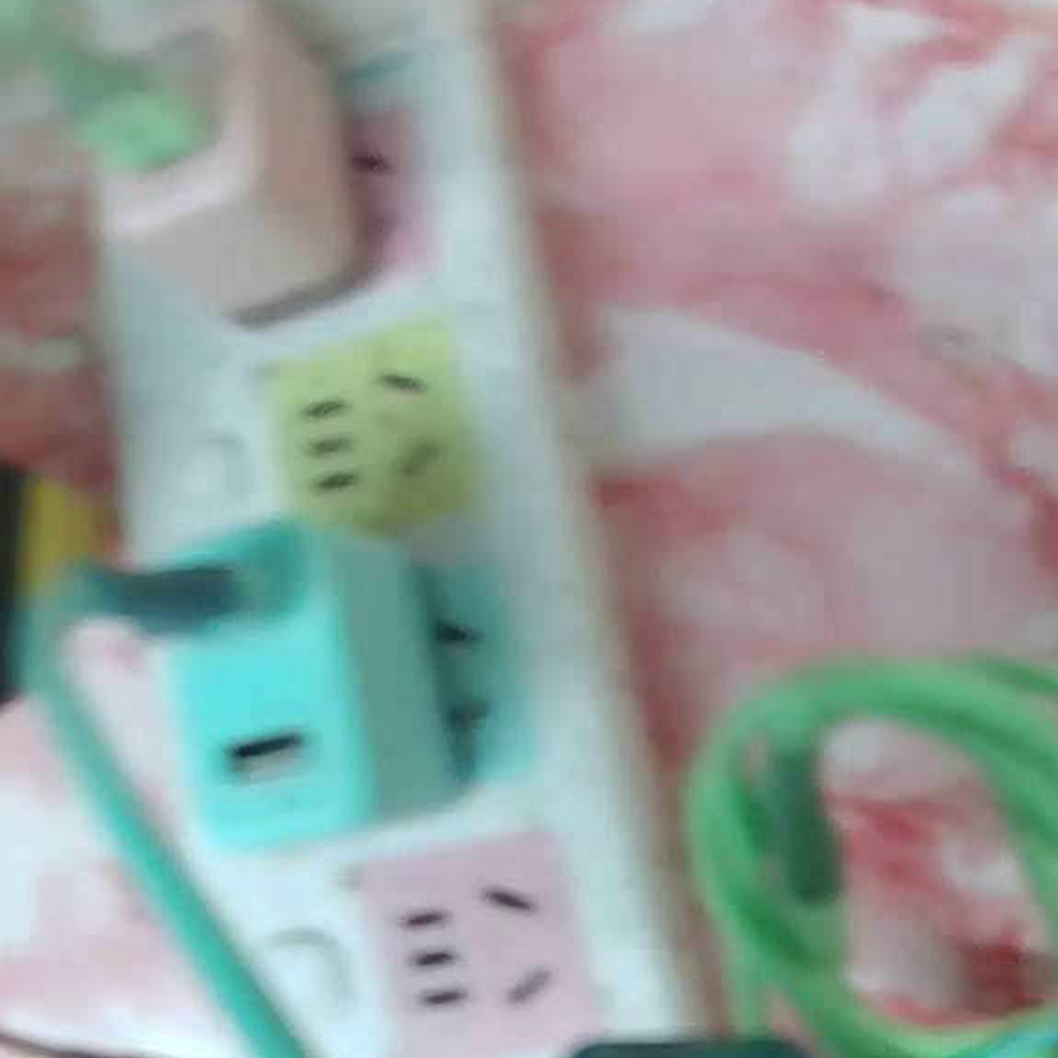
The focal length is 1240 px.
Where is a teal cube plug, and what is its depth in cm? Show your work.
Location: (310, 713)
Endpoints: (275, 524), (334, 836)
Apparent size = √((334 − 275)² + (836 − 524)²) = 318 px
Physical size ≈ 3.9 cm
Distance = focal length × physical size ÷ apparent size = 1240 × 3.9 ÷ 318 = 15.2 cm
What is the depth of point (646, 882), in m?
0.19
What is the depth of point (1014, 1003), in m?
0.21
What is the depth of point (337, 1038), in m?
0.19
